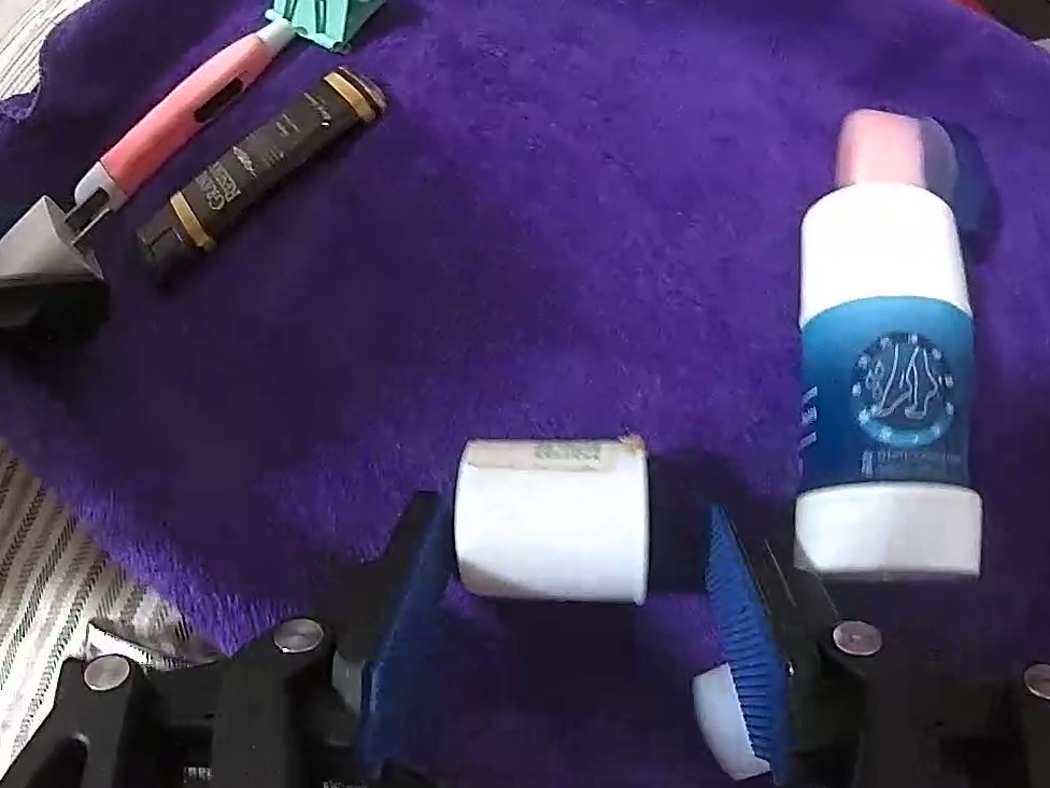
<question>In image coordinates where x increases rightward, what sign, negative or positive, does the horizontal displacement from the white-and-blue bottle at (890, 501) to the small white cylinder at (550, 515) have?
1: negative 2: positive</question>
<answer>1</answer>
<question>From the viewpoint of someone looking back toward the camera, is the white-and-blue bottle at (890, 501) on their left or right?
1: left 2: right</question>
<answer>1</answer>
